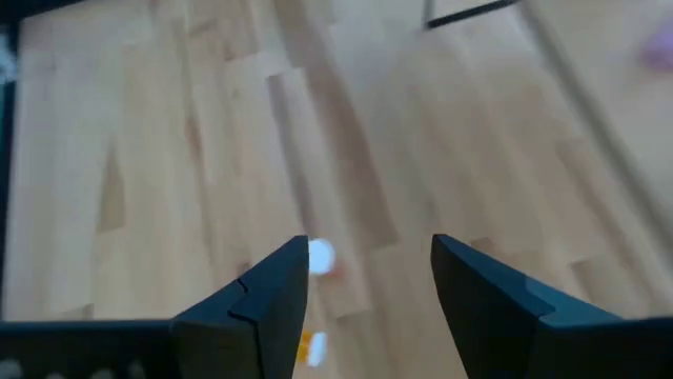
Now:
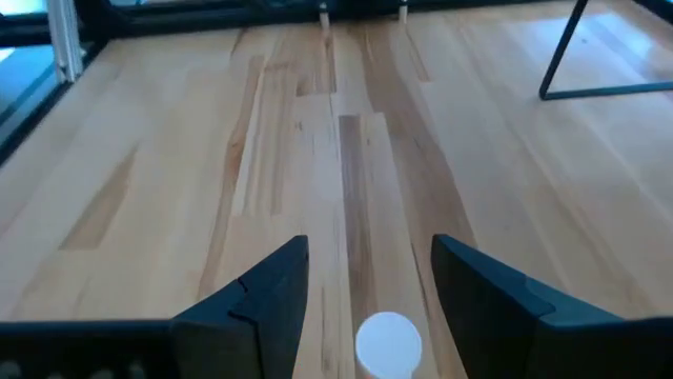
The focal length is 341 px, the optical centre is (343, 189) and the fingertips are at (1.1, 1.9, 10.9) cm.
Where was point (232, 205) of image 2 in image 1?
[206, 176]
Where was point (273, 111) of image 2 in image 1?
[210, 80]
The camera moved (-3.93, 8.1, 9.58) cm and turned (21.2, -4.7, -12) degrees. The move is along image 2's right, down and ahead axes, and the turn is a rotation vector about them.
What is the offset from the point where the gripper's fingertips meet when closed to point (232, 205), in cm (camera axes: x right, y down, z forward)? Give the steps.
Match in image 1: (206, 176)
Lens distortion: small
With the camera's turn undone = (206, 176) rotated by (-21.2, 4.7, 12) degrees = (225, 277)
Parallax in y = 277 - 205 = 72 px
Pixels from centre = 277 - 189 = 88 px
Depth = (focal length · move down - pixels from centre · move ahead) / parallax = (341 · 8.1 - 88 · 9.58) / 72 = (2762.1 - 843.04) / 72 = 1919.06 / 72 = 26.7 cm
Right of the camera = (x - centre x) · depth / focal length = (232 - 343) · 26.7 / 341 = -8.7 cm
Down from the camera = (y - centre y) · depth / focal length = (205 - 189) · 26.7 / 341 = 1.3 cm
From the fingertips = (right, down, depth) - fingertips = (-8.7, 1.3, 26.7) - (1.1, 1.9, 10.9) = (-9.8, -0.6, 15.8) cm
Between the fingers? no
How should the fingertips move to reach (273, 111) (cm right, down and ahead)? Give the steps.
Match in image 1: (210, 80)
Lens distortion: small
With the camera's turn undone = (210, 80) rotated by (-21.2, 4.7, 12) degrees = (259, 190)
Parallax in y = 190 - 111 = 79 px
Pixels from centre = 190 - 189 = 1 px
Depth = (focal length · move down - pixels from centre · move ahead) / parallax = (341 · 8.1 - 1 · 9.58) / 79 = (2762.1 - 9.58) / 79 = 2752.52 / 79 = 34.8 cm
Right of the camera = (x - centre x) · depth / focal length = (273 - 343) · 34.8 / 341 = -7.1 cm
Down from the camera = (y - centre y) · depth / focal length = (111 - 189) · 34.8 / 341 = -8.0 cm
From the fingertips = (right, down, depth) - fingertips = (-7.1, -8.0, 34.8) - (1.1, 1.9, 10.9) = (-8.2, -9.9, 23.9) cm
Between the fingers? no
